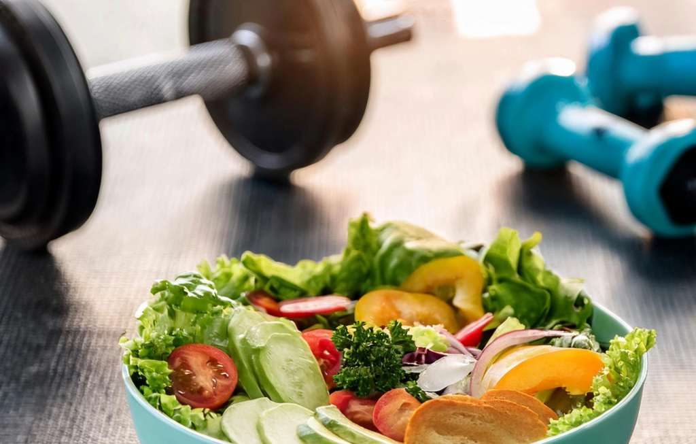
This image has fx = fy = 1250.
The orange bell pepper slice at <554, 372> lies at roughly 47.0 cm from the camera.
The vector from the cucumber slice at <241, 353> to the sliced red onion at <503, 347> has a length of 10.3 cm.
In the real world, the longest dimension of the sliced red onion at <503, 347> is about 6.1 cm.
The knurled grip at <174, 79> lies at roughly 77.1 cm from the camera.
